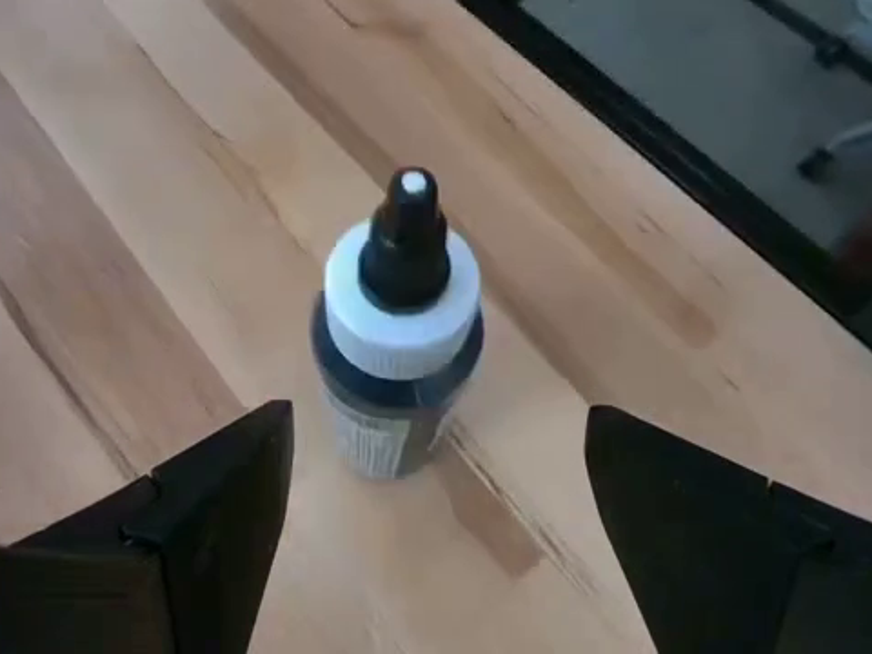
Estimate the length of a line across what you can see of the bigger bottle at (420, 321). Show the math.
Actual span: about 3.2 cm
Opposite edges: (311, 329), (481, 317)
Apparent span = sqrt((481 - 311)^2 + (329 - 317)^2) = 170 px
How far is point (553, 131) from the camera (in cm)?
23.9
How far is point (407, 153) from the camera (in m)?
0.23
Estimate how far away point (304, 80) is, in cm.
24.5
